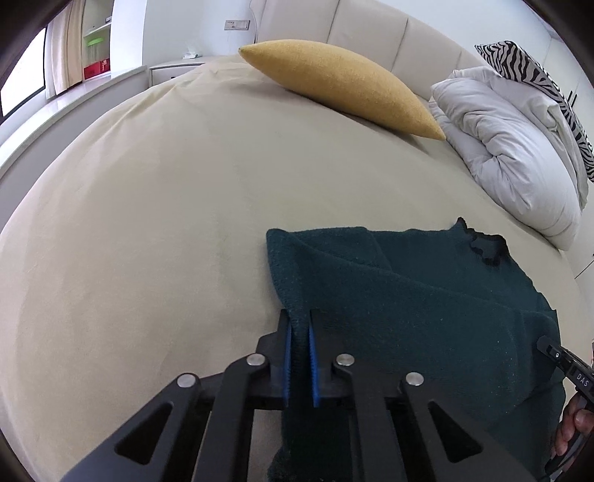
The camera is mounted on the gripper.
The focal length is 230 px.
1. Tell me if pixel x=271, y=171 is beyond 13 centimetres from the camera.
yes
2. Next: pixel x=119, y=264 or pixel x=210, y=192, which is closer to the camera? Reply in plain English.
pixel x=119, y=264
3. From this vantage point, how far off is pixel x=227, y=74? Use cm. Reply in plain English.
About 42.9 centimetres.
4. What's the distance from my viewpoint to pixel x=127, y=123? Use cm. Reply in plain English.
21.9 centimetres or so.
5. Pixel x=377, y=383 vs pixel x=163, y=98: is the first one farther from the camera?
no
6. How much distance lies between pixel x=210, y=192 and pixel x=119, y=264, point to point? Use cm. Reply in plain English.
I get 9.1 centimetres.
